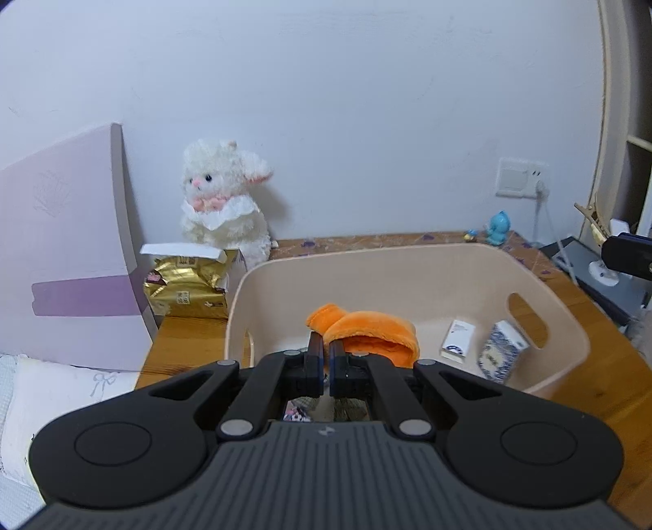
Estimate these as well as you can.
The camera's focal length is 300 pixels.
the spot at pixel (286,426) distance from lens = 6.1 centimetres.
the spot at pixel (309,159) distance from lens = 55.3 centimetres.
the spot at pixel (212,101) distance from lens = 46.9 centimetres.
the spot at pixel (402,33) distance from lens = 43.3 centimetres.
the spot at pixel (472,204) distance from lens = 63.4 centimetres.
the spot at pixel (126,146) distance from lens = 47.9 centimetres.
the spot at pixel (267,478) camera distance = 4.4 centimetres.
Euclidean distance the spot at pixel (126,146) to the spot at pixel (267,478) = 65.0 centimetres.
